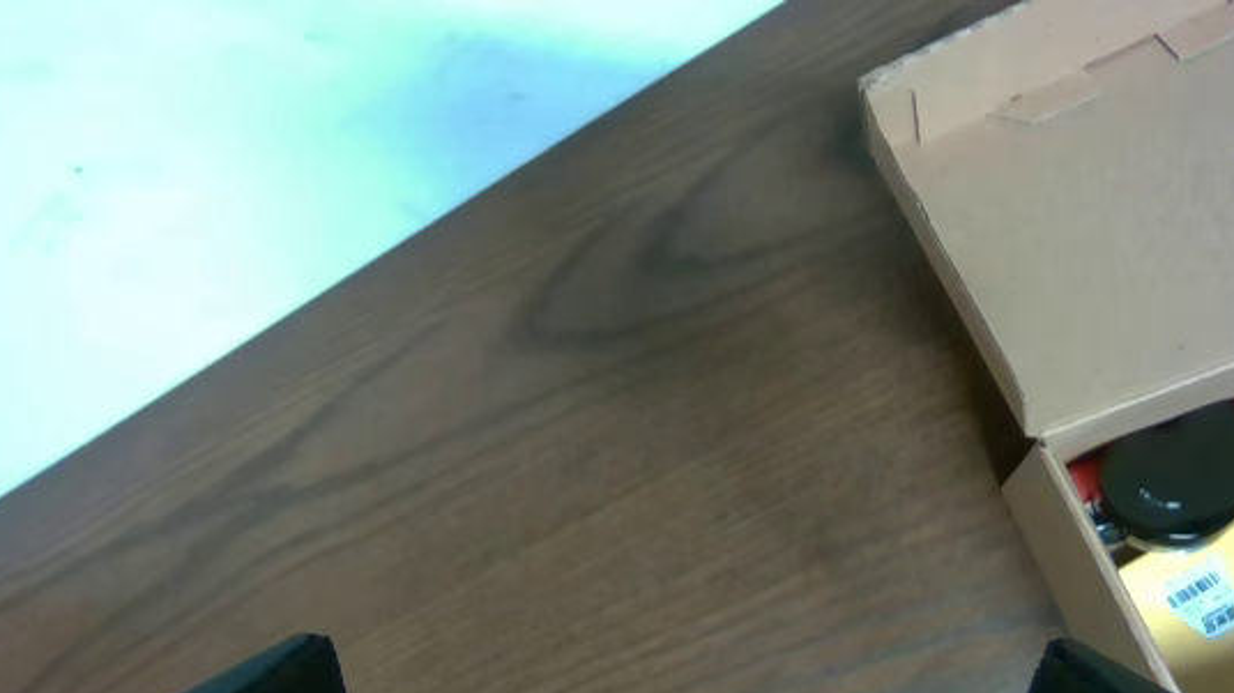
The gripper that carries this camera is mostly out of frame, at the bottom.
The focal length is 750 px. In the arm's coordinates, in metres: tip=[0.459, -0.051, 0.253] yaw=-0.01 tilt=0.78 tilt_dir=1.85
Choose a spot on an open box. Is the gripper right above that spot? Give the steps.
Open box: pixel (1182, 208)
Spot straight below the gripper: (828, 647)
Gap right in the image ≈ 0.134 m
Gap up in the image ≈ 0.147 m
Image right, in the arm's axes = (cos(yaw), sin(yaw)) = (cos(-0.01), sin(-0.01)) = (1.000, -0.010)
Image up, in the arm's axes = (-sin(yaw), cos(yaw)) = (0.010, 1.000)
Move = gap right · image right + gap up · image up = 0.134 · (1.000, -0.010) + 0.147 · (0.010, 1.000) = (0.135, 0.146) m
Goal = tip + move = (0.459, -0.051) + (0.135, 0.146) = (0.594, 0.095) m
Distance to move = √(0.135² + 0.146²) = 0.199 m
Lined up (within 0.02 m)? 0.199 ≥ 0.02, so no
